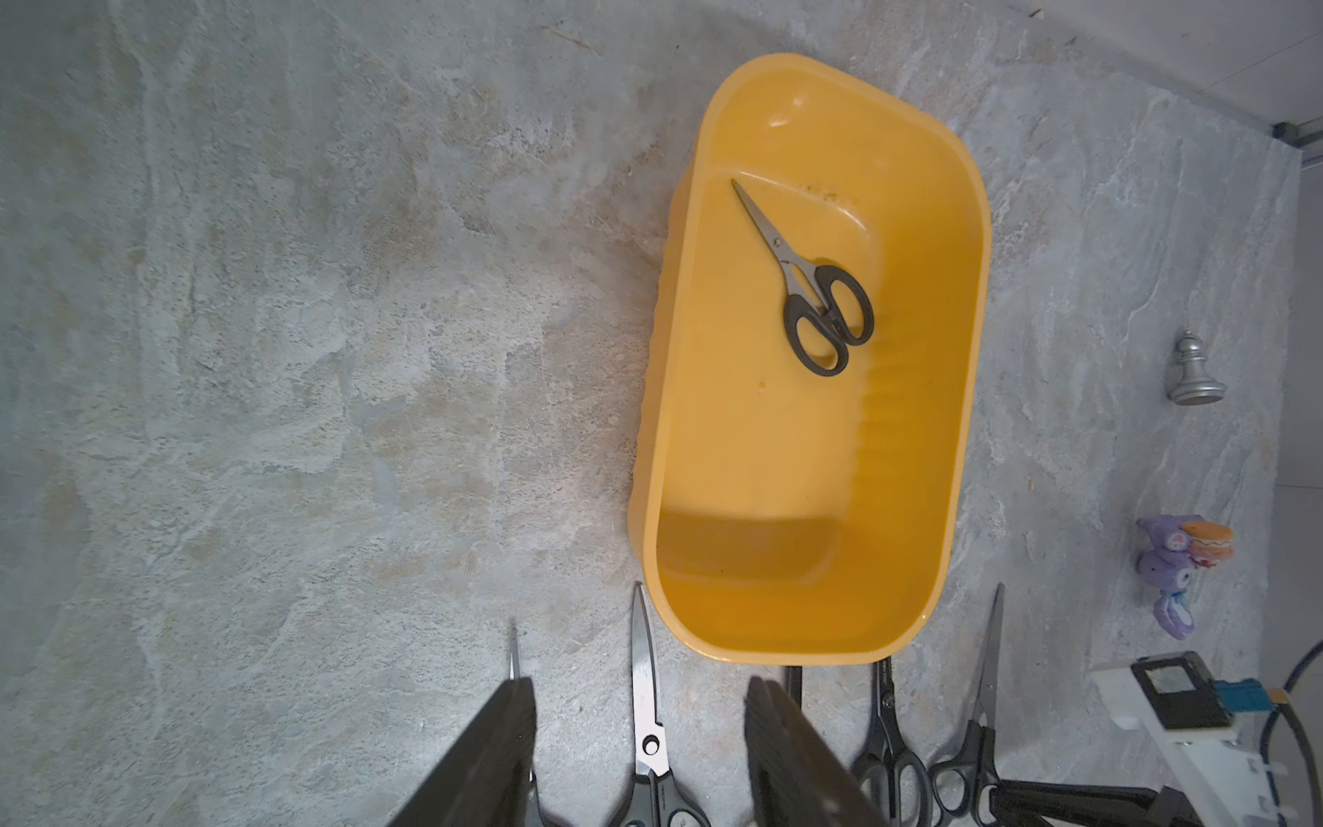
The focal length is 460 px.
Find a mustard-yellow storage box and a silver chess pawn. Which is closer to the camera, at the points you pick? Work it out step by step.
Mustard-yellow storage box: at (759, 443), depth ≈ 26.4 cm
Silver chess pawn: at (1193, 373), depth ≈ 38.7 cm
Depths: 26.4 < 38.7
Closer: mustard-yellow storage box
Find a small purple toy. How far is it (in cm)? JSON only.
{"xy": [1173, 566], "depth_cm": 36.6}
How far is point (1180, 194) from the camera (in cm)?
37.2
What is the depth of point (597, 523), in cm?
23.9
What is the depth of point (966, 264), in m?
0.24
